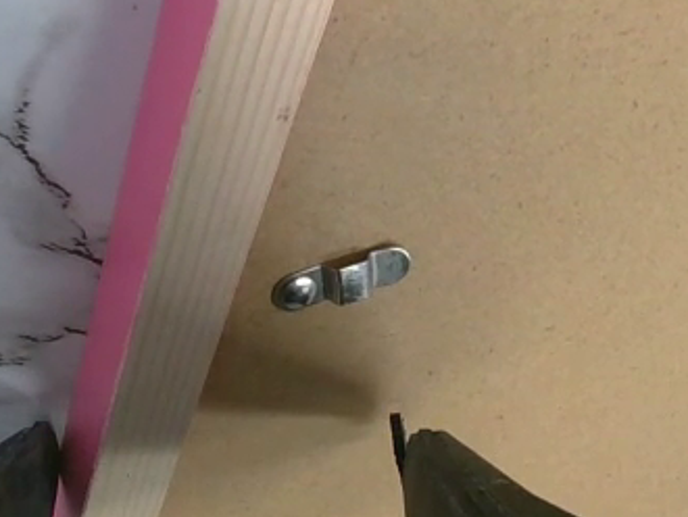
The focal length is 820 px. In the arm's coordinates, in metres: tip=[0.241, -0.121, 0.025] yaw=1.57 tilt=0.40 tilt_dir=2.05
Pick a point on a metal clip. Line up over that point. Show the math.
Metal clip: at (342, 276)
Spot straight below the gripper: (227, 432)
Offset right in the picture ≈ 0.020 m
Offset up in the picture ≈ 0.032 m
Picture right, in the arm's axes = (cos(yaw), sin(yaw)) = (cos(1.57), sin(1.57)) = (0.001, 1.000)
Picture up, in the arm's axes = (-sin(yaw), cos(yaw)) = (-1.000, 0.001)
Move = offset right · picture right + offset up · picture up = 0.020 · (0.001, 1.000) + 0.032 · (-1.000, 0.001) = (-0.032, 0.020) m
Goal = tip + move = (0.241, -0.121) + (-0.032, 0.020) = (0.209, -0.101) m
Length of the move = √((-0.032)² + 0.020²) = 0.038 m
Lined up before the move (within 0.02 m)? 0.038 ≥ 0.02, so no
